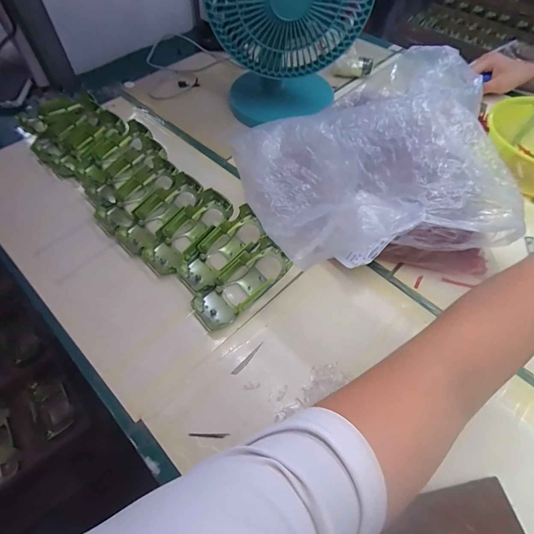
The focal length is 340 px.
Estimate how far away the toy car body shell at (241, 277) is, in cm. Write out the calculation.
Opposite edges: (200, 322), (281, 250)
True span ≈ 13.5 cm
Span in pixels = √((281 − 200)² + (322 − 250)²) = 108 px
Depth = focal length × true span / span in pixels = 340 × 13.5 / 108 = 42.5 cm
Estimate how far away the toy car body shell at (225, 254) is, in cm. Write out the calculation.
Opposite edges: (185, 285), (254, 215)
True span ≈ 13.2 cm
Span in pixels = √((254 − 185)² + (285 − 215)²) = 98 px
Depth = focal length × true span / span in pixels = 340 × 13.2 / 98 = 45.8 cm
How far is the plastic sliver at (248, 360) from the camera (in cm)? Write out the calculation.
Opposite edges: (262, 343), (231, 374)
True span ≈ 5.1 cm
Span in pixels = √((262 − 231)² + (374 − 343)²) = 44 px
Depth = focal length × true span / span in pixels = 340 × 5.1 / 44 = 39.4 cm
